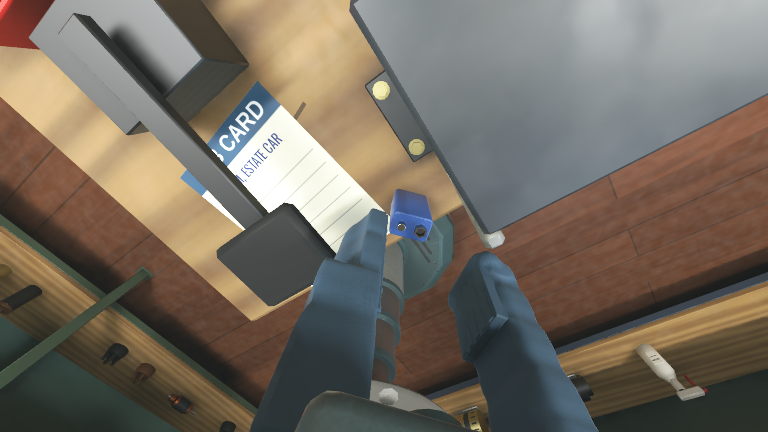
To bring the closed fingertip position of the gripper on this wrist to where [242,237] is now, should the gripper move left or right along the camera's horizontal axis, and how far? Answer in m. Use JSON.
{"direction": "left", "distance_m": 0.078}

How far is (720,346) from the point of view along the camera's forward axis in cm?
109.3

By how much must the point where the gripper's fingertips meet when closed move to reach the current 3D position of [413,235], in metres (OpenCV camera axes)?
(0.022, 0.001, 0.038)

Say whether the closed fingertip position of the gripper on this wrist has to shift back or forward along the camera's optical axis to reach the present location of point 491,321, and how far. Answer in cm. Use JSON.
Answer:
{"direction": "back", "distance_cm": 4.3}

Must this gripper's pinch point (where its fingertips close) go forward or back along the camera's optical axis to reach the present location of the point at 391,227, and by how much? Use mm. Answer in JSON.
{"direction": "forward", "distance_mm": 36}

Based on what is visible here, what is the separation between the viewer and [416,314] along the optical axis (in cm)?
135.5

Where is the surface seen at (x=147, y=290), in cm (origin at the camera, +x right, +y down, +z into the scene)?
(-115.6, 36.4, 138.0)

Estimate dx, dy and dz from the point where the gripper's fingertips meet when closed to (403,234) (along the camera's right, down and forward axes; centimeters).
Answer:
(1.5, 0.0, 3.8)

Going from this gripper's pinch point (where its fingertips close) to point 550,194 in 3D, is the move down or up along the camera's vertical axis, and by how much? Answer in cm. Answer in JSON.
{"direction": "up", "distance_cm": 2.0}

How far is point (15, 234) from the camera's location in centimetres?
107.1

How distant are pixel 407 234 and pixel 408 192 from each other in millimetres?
43

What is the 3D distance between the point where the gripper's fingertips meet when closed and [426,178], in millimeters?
86

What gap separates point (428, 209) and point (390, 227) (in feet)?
0.104

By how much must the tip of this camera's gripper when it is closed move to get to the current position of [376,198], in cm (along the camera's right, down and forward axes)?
(-0.4, -2.6, 7.6)

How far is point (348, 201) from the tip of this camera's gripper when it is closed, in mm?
86

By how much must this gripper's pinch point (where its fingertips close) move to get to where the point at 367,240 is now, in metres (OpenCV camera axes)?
(-0.004, -0.003, -0.038)

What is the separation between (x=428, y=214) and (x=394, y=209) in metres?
0.023

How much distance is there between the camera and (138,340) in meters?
1.255

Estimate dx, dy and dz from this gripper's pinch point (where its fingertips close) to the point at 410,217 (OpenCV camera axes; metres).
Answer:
(0.020, -0.011, 0.033)

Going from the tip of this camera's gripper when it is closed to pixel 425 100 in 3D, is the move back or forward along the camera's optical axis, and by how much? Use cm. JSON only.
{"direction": "back", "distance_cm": 6.3}
